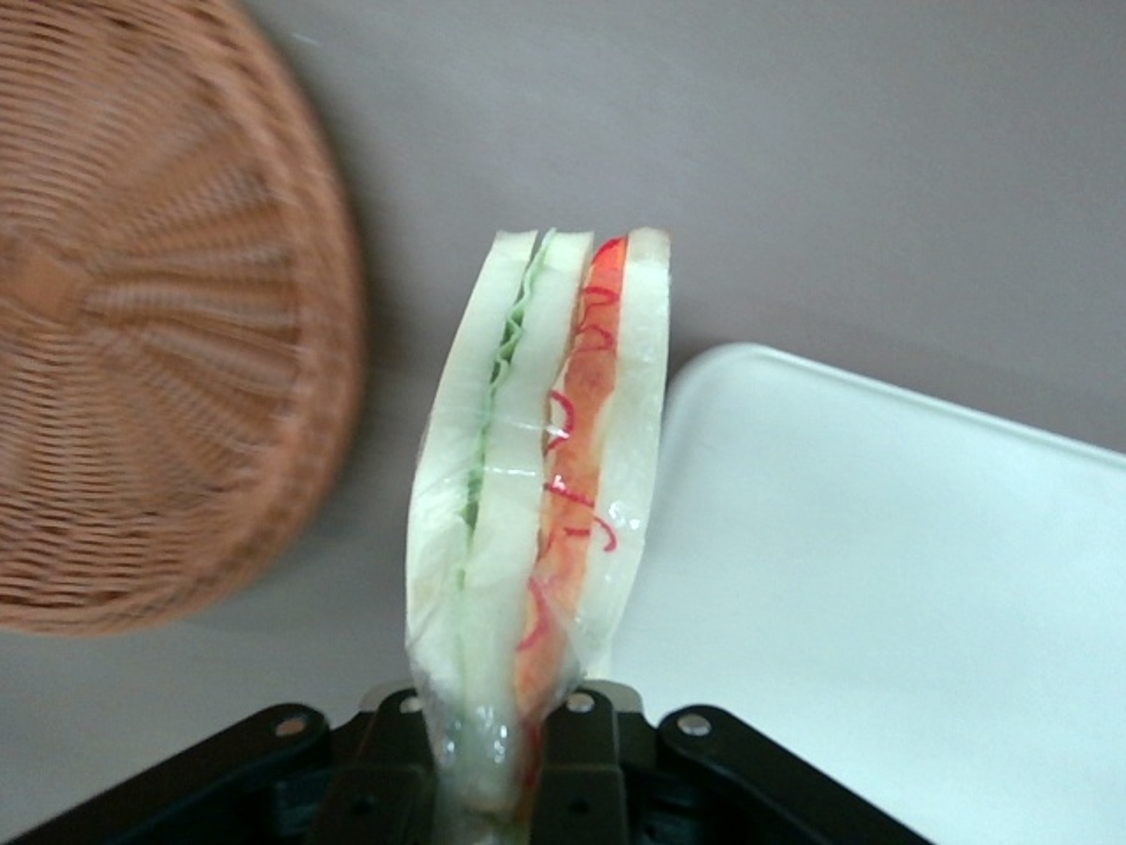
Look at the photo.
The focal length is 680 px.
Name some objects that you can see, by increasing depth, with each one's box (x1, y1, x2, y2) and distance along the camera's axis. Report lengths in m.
- brown wicker basket: [0, 0, 362, 634]; 0.293 m
- white tray: [614, 345, 1126, 845]; 0.327 m

